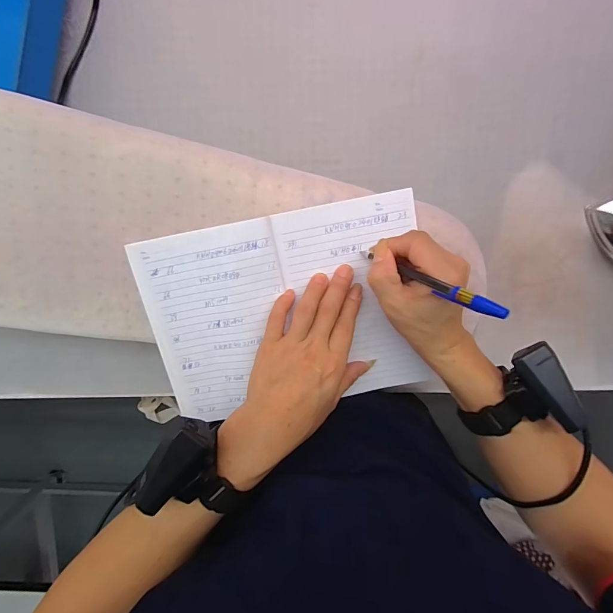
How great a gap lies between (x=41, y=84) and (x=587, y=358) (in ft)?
2.895

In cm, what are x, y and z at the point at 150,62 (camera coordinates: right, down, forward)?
(-22.1, -34.4, 48.3)

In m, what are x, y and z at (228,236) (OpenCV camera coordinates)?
(-0.074, -0.067, 0.328)

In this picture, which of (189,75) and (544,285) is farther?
(544,285)

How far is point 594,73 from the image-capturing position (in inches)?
19.50

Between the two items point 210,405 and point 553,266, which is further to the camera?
point 553,266

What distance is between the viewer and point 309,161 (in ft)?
1.647

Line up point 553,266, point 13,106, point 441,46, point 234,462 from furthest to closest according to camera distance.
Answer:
point 553,266 → point 441,46 → point 13,106 → point 234,462

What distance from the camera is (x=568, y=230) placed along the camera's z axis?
0.527 meters

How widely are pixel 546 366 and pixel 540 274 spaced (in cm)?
30.8

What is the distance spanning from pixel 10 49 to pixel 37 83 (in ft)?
0.140

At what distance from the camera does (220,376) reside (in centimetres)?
37.7

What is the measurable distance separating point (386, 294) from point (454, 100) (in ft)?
1.209

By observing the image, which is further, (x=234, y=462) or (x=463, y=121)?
(x=463, y=121)

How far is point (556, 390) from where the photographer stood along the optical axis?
0.288m

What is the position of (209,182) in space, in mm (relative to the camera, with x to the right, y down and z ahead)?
(-96, -121, 337)

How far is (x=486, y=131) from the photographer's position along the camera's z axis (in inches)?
19.81

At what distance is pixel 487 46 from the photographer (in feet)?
1.578

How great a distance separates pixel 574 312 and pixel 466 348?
1.171ft

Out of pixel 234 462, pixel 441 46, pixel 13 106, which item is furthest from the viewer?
pixel 441 46

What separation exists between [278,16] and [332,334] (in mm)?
459

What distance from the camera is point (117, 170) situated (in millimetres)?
330

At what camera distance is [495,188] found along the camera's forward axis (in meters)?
0.517
